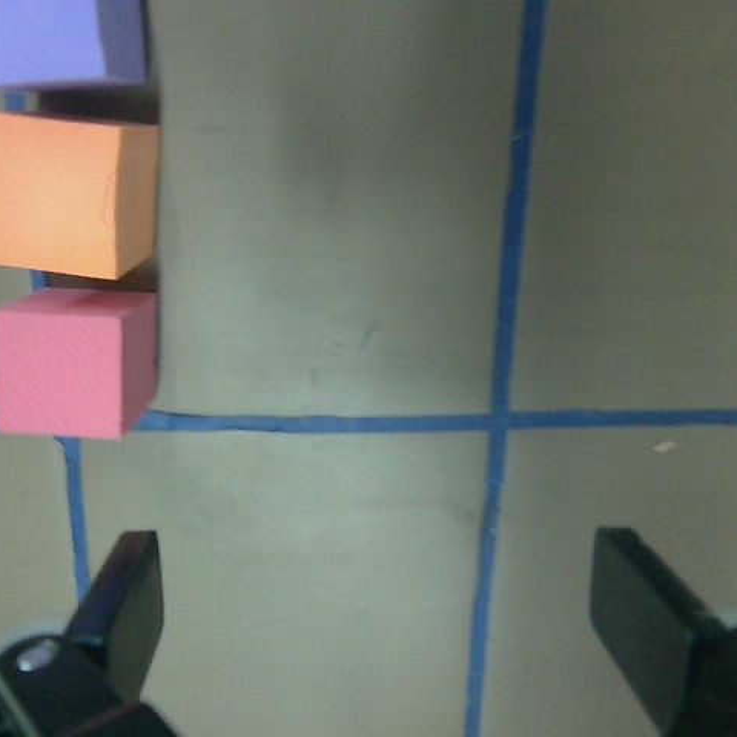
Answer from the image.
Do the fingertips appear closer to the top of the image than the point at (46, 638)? Yes.
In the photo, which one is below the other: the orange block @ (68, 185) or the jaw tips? In the photo, the jaw tips are below the orange block @ (68, 185).
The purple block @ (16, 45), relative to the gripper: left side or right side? Left, as far as I can tell.
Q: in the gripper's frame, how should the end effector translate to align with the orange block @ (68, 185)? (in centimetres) Adjust 12.1 centimetres left and 8.3 centimetres up.
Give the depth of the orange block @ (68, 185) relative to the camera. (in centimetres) Approximately 29.9 centimetres.
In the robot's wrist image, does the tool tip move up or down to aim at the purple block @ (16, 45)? Up from the camera's view.
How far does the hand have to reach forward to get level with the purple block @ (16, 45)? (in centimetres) It's 14.3 centimetres.
